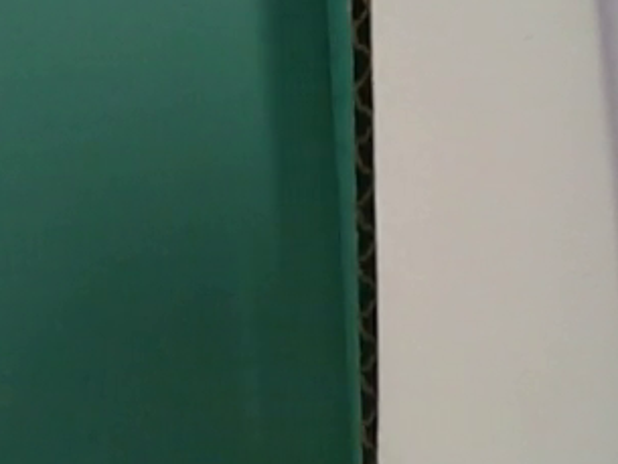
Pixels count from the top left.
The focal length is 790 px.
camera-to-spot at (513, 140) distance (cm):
35.5
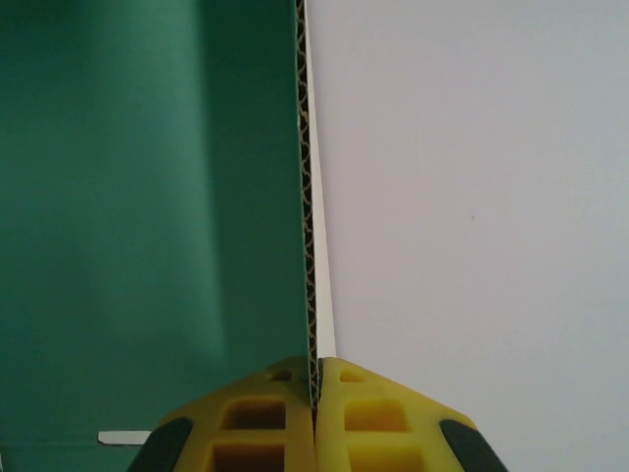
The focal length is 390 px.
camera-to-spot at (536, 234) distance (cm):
41.1
